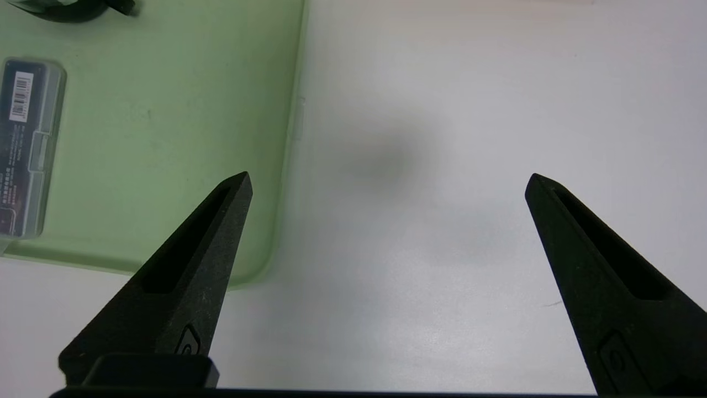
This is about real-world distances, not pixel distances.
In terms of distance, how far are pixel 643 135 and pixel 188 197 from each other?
0.325 metres

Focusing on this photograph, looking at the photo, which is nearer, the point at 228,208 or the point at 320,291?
the point at 228,208

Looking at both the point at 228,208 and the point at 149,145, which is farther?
the point at 149,145

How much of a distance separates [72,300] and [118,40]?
7.73 inches

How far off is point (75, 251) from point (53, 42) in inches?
6.15

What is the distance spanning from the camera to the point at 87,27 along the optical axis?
26.3 cm

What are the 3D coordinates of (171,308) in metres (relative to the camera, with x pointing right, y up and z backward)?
(-0.036, -0.021, -0.069)

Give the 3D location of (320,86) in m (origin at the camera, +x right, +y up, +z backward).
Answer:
(-0.026, 0.083, -0.258)

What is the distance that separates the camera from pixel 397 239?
0.834 ft

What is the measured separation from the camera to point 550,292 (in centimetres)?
24.9

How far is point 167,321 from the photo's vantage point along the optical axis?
0.219ft

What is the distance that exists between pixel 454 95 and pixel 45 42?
0.996 feet

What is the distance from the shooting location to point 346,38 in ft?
0.846

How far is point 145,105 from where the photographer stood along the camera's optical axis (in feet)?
0.854

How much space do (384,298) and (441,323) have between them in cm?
4.3

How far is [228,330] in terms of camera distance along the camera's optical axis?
0.258 m

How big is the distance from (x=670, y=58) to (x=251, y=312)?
1.134ft

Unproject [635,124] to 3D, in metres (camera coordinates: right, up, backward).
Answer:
(0.195, 0.054, -0.248)

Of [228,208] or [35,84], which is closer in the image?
[228,208]

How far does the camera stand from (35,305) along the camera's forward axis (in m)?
0.265

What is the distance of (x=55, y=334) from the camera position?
0.866 feet
